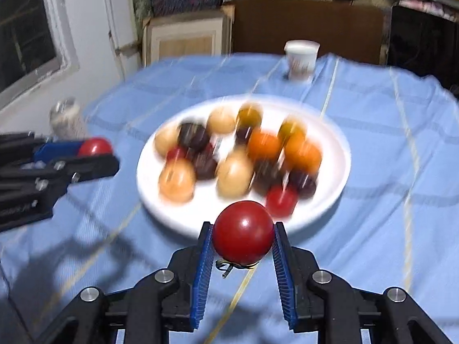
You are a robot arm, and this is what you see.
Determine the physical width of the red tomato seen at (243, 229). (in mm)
~28mm.

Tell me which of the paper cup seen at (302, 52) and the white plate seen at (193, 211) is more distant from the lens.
The paper cup.

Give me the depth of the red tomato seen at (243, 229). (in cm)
~10.7cm.

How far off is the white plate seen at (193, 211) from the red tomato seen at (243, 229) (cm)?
~16.8cm.

